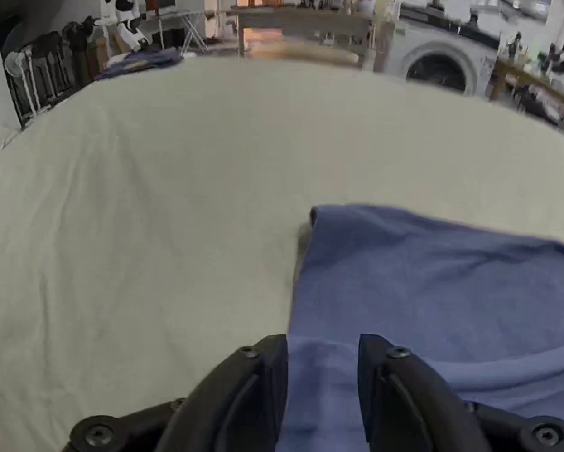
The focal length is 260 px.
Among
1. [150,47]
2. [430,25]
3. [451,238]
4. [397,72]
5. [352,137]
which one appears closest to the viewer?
[451,238]

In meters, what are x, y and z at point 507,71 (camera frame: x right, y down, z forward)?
(1.216, -0.877, 0.879)

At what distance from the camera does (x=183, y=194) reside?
27.7 centimetres

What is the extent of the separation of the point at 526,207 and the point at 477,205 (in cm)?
11.9

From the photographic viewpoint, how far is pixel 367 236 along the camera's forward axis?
219mm

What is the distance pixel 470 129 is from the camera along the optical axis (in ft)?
1.500

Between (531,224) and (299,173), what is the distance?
0.350 meters

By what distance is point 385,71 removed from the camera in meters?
1.114

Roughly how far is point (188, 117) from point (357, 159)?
29.4 cm

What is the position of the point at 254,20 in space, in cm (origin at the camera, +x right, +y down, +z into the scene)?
(-19.3, -113.4, 114.1)

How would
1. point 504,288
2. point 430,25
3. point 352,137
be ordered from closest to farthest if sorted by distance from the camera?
point 504,288, point 352,137, point 430,25

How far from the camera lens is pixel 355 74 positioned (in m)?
0.673

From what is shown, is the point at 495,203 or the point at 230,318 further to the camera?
the point at 495,203

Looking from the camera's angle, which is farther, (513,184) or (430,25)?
(430,25)

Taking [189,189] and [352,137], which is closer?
[189,189]

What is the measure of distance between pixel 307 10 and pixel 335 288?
1.414 metres

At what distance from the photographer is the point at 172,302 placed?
19.6cm

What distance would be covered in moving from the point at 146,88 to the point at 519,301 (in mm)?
790

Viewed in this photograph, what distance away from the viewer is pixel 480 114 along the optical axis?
543mm

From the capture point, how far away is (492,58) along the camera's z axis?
841 mm

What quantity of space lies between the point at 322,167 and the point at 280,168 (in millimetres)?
54

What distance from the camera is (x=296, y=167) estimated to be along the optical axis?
1.042 feet

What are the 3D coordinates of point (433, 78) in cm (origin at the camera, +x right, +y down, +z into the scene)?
(79.0, -80.6, 107.4)
